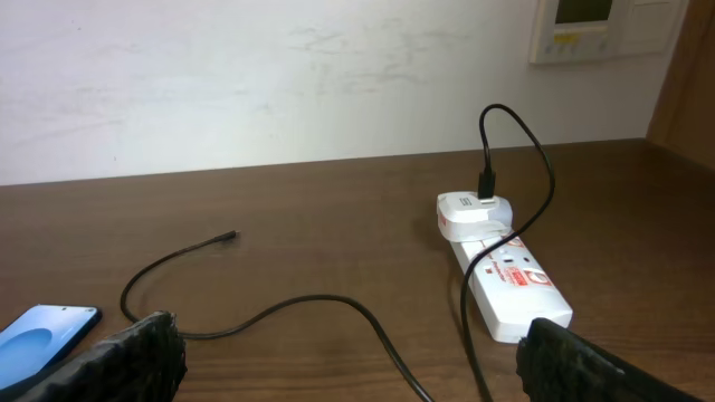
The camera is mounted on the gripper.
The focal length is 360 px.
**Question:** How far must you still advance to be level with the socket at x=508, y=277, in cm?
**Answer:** Approx. 18.6 cm.

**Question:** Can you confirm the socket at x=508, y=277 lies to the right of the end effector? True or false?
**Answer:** true

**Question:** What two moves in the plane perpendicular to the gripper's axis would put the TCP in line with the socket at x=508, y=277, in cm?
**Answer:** Right 13.2 cm, down 12.0 cm.

